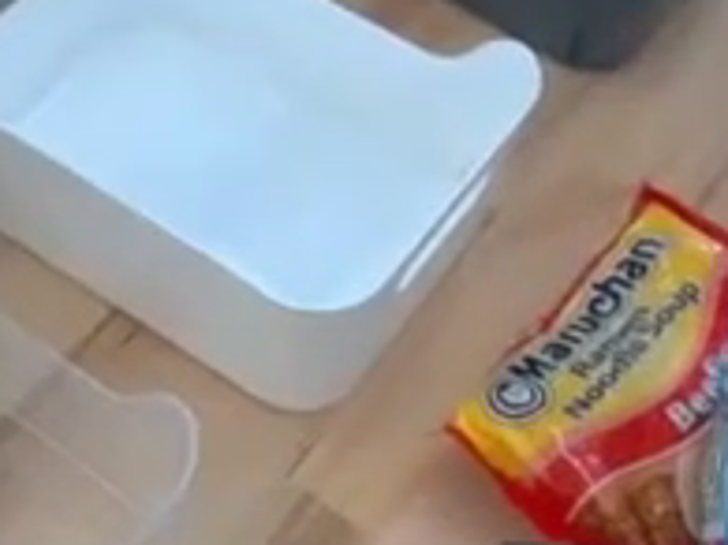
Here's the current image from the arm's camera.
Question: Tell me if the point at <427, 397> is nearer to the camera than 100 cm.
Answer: Yes.

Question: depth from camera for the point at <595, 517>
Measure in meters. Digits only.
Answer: 0.389

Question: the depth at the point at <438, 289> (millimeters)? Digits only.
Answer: 474

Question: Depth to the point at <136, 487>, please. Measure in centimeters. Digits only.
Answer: 41.2

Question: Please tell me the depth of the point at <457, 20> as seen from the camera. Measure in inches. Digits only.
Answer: 22.0

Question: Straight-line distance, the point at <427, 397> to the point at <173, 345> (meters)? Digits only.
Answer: 0.096

